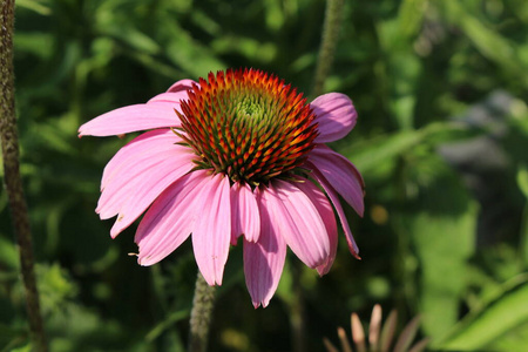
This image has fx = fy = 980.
Question: Let me check the distance from the echinacea flower at (231, 175) to the drooping pink petal at (264, 255).
Answer: 2.5 centimeters.

Question: Let me check the distance from the orange spiky disc floret at (248, 126) to point (299, 130).
[A] 6.2 centimeters [B] 12.6 centimeters [C] 1.5 centimeters [D] 3.0 centimeters
Answer: C

Question: Let me check the distance from point (20, 228) to point (302, 147).
[A] 4.4 centimeters [B] 6.2 centimeters [C] 8.8 centimeters
Answer: C

Question: What's the depth to the echinacea flower at (231, 175)?
[A] 184.4 centimeters [B] 26.0 centimeters [C] 96.0 centimeters [D] 50.0 centimeters
Answer: B

Question: Say the depth of the drooping pink petal at (264, 255).
[A] 24.8 centimeters [B] 35.9 centimeters
Answer: A

Question: Camera distance of the orange spiky disc floret at (248, 126)?
[A] 13.8 centimeters [B] 7.1 centimeters [C] 26.6 centimeters [D] 51.5 centimeters
Answer: C

Question: From this vantage point, how far off is point (258, 250)?
[A] 45.9 centimeters [B] 156.2 centimeters [C] 84.6 centimeters [D] 24.9 centimeters
Answer: D

Question: How far does the camera sit from point (299, 130)?
[A] 16.5 centimeters [B] 10.5 centimeters [C] 6.6 centimeters [D] 26.2 centimeters
Answer: D

